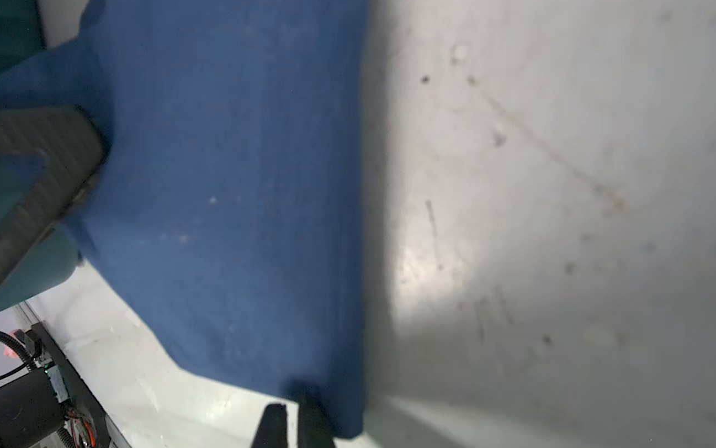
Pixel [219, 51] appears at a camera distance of 0.059 m.
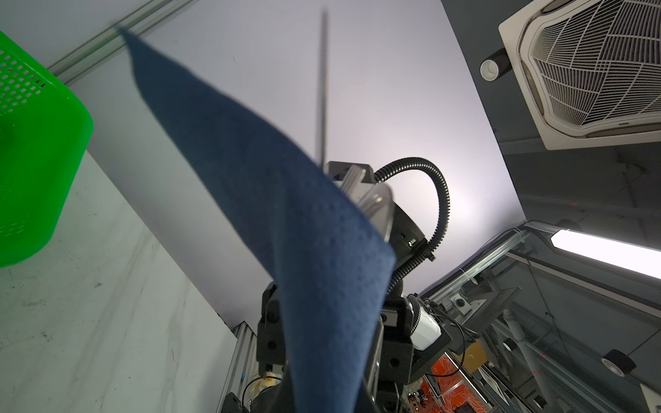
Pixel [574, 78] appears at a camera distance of 1.363 m.
